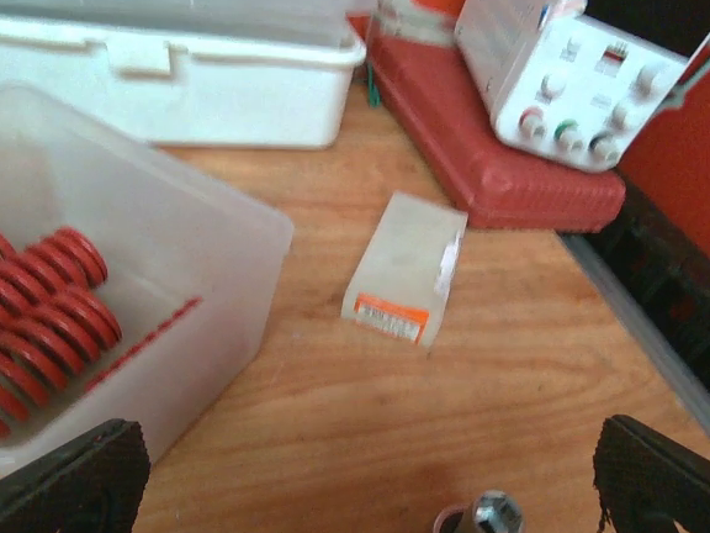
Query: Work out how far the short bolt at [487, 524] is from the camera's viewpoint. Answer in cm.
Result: 14.6 centimeters from the camera.
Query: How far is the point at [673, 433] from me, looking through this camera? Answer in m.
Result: The point at [673, 433] sits about 0.224 meters away.
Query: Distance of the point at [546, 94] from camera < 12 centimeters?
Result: No
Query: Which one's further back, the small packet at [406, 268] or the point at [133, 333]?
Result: the small packet at [406, 268]
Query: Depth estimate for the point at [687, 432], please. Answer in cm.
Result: Around 22.6 centimeters.
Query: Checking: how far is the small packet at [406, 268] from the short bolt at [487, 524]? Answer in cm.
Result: Just about 12.8 centimeters.
